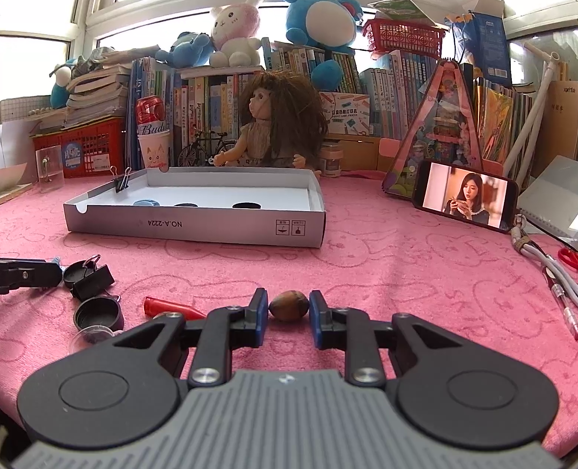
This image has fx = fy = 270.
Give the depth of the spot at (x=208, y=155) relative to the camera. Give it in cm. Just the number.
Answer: 62.8
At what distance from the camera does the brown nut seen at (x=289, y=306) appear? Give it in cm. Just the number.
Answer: 14.5
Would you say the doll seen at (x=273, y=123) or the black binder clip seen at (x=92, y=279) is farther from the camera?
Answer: doll
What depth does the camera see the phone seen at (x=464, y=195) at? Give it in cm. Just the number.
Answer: 34.9
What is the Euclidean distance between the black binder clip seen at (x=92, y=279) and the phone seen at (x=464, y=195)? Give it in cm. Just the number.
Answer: 45.3
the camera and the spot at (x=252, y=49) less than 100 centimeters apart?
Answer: Yes.
